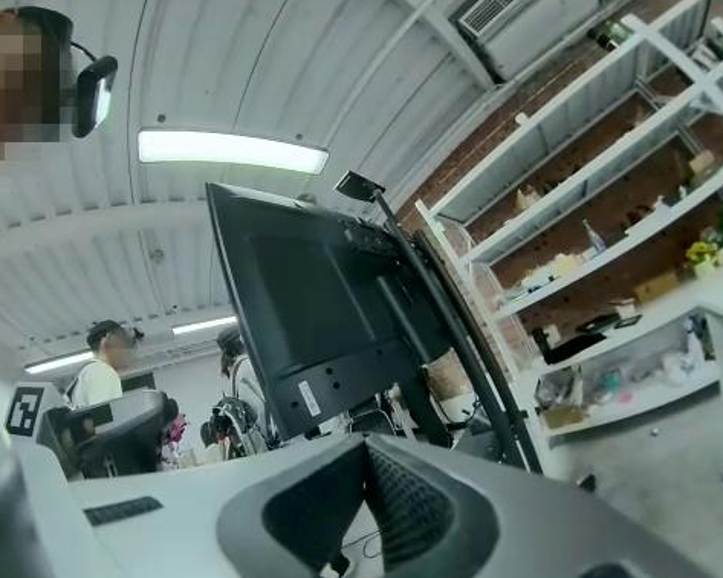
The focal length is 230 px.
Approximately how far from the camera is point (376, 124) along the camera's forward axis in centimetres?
193.8

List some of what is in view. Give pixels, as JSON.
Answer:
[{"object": "screen", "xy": [315, 312]}]

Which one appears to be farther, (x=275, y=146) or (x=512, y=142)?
(x=275, y=146)

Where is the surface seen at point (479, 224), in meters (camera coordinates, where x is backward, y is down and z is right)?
(-1.955, -0.612, 1.055)

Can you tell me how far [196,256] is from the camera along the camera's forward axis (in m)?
2.368

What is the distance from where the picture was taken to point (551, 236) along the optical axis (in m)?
1.519

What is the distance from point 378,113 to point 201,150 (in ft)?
4.787

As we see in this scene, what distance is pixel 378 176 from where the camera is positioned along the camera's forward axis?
258.2 centimetres

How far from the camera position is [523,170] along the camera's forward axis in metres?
1.523

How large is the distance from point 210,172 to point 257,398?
1.802 m

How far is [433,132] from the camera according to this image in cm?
220.4

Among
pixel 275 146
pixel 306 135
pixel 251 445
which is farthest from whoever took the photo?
pixel 306 135

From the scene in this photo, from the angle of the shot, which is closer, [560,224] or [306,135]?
[560,224]

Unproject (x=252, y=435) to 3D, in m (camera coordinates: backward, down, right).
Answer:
(-0.868, 0.655, -0.508)

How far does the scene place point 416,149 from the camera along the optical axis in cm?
236.8

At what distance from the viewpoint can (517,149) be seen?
4.099 ft

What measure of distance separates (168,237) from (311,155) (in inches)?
65.59

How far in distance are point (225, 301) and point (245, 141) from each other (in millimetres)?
2897
